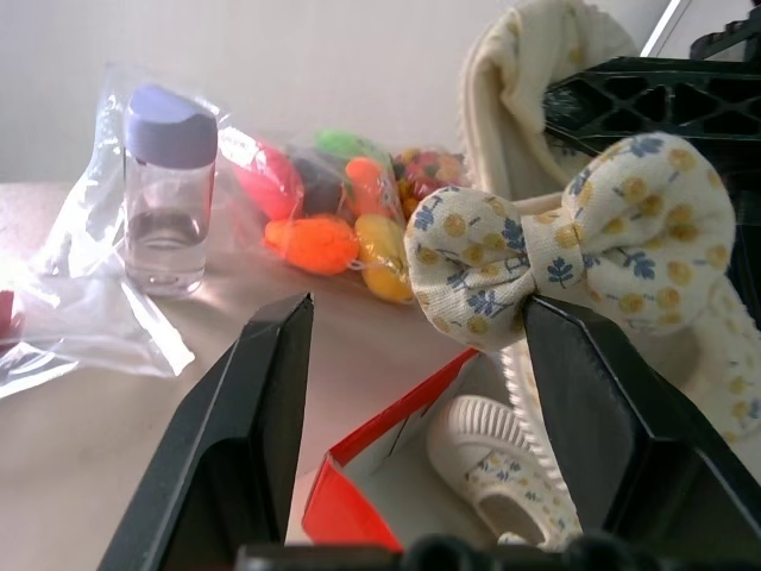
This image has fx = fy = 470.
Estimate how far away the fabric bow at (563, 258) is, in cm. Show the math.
True span ≈ 6.5 cm
Endpoints: (418, 298), (732, 212)
Apparent span = √((732 - 418)² + (298 - 212)²) = 326 px
Depth = focal length · true span / apparent span = 470 · 6.5 / 326 = 9.4 cm
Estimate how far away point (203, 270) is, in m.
0.352
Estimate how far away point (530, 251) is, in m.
0.096
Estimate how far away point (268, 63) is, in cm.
59.5
